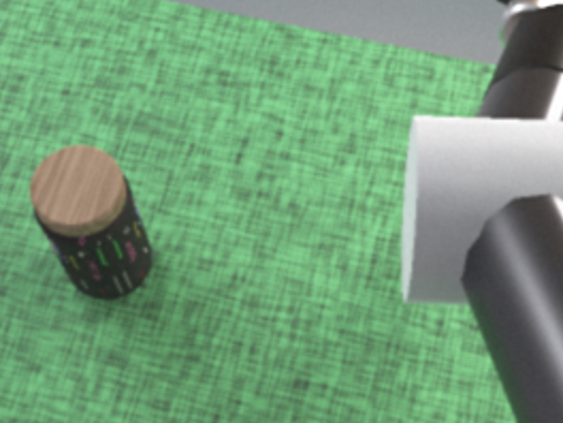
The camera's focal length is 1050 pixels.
Is the surface at (519, 204) farther from the camera than the jar at pixel (92, 221)?
=> Nope.
Give me the direct distance from the jar at pixel (92, 221) to the surface at (502, 421). No need to be exact.
=> 30 centimeters.
Which of these two is further from the camera: the surface at (286, 60), the surface at (502, 421)?
=> The surface at (286, 60).
Between the surface at (474, 285) and the surface at (397, 349), which is further from where the shot was taken?
=> The surface at (397, 349).
How far does the camera sit from the surface at (350, 107)? No need to be exact.
=> 80 centimeters.
What's the range from the camera to the surface at (141, 257)? No need to be exact.
=> 71 centimeters.
how far the surface at (474, 285) from the surface at (286, 60)
No need to be exact.
=> 47 centimeters.
